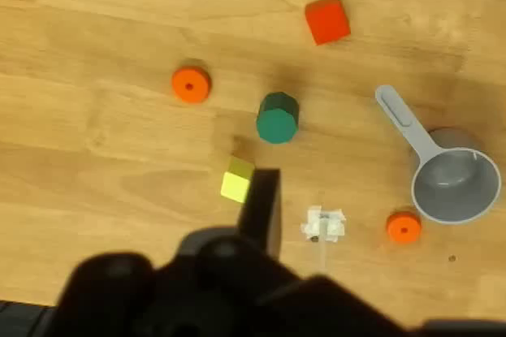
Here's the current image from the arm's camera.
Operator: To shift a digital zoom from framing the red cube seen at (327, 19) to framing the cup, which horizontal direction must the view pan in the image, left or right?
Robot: Right
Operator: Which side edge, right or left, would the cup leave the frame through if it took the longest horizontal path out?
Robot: Left
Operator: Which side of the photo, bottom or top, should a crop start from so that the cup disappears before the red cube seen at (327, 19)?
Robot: Bottom
